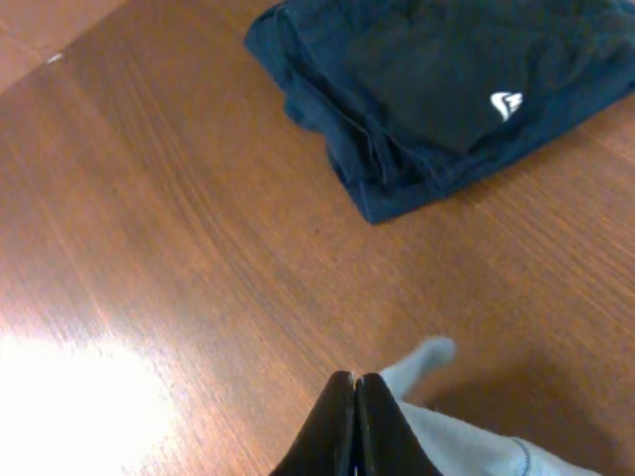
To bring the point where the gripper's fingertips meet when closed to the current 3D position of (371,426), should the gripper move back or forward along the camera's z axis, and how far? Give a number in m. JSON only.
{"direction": "back", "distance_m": 0.026}

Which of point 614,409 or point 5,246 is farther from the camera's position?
point 5,246

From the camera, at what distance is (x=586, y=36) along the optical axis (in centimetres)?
29.2

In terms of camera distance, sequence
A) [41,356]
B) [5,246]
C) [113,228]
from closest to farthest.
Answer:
[41,356]
[113,228]
[5,246]

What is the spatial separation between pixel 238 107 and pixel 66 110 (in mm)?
220

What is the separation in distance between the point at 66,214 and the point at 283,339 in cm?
26.6

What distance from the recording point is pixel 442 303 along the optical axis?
0.29m

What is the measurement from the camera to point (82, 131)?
19.05 inches

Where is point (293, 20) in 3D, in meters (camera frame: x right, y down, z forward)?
(-0.021, -0.192, 0.379)

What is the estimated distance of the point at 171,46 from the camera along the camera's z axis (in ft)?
1.66

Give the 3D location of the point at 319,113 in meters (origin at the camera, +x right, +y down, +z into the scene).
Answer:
(0.003, -0.108, 0.371)

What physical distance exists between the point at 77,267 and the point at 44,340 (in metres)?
0.07

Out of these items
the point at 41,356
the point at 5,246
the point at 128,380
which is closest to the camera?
the point at 128,380

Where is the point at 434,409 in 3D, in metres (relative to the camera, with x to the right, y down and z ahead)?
(0.074, 0.108, 0.265)

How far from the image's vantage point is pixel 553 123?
0.29 m

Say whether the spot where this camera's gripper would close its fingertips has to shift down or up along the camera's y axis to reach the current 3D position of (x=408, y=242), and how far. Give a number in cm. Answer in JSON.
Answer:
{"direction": "up", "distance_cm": 3.1}

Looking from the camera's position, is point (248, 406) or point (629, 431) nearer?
point (629, 431)

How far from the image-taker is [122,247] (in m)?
0.40

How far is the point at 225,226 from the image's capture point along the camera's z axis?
0.37 meters

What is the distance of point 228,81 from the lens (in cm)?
45.3

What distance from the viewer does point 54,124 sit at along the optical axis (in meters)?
0.50

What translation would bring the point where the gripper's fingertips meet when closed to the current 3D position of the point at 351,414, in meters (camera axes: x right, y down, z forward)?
(-0.002, -0.002, -0.016)

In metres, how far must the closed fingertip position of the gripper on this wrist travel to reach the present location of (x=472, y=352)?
0.20

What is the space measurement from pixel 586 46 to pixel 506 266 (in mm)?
169

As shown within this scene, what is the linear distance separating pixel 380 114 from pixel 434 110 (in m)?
0.04

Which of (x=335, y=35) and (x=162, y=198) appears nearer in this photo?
(x=335, y=35)

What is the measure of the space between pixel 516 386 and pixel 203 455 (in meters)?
0.21
